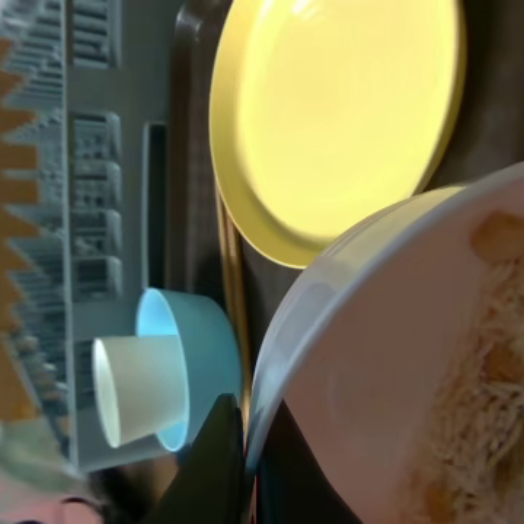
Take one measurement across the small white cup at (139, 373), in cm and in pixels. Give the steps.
True size: about 6.7 cm
Edge pixels: (136, 337), (146, 436)
Size in pixels = sqrt((146 - 136)^2 + (436 - 337)^2) = 100 px
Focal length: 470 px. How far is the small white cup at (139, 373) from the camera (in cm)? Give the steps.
Depth = focal length * true size / size in pixels = 470 * 6.7 / 100 = 31.5 cm
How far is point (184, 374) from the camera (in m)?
0.324
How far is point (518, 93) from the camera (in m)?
0.173
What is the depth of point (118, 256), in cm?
40.1
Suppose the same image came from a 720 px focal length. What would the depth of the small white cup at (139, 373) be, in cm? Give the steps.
Depth = focal length * true size / size in pixels = 720 * 6.7 / 100 = 48.2 cm
